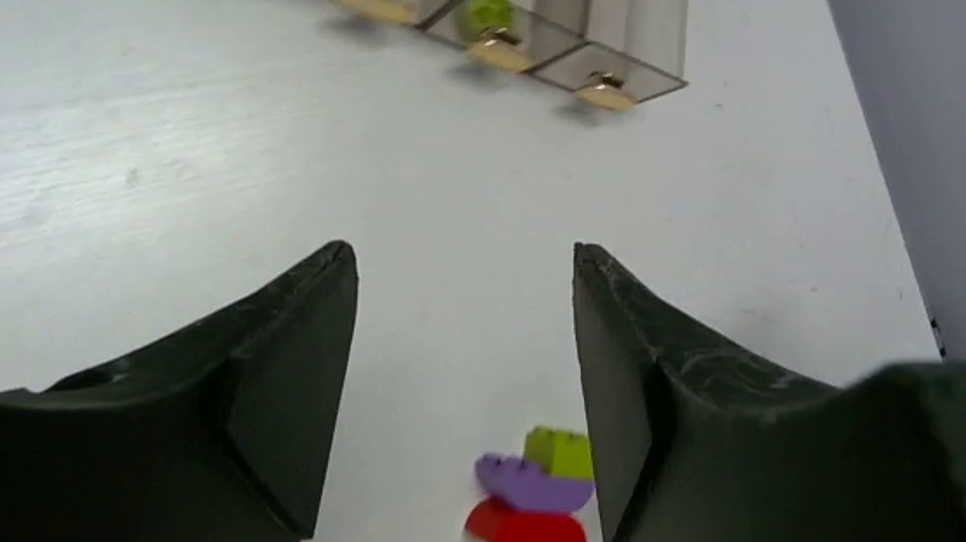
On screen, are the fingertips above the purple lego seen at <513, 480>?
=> Yep.
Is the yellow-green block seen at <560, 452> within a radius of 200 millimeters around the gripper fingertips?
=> nope
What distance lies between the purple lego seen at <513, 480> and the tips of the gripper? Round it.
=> The separation between the fingertips and the purple lego seen at <513, 480> measures 0.26 meters.
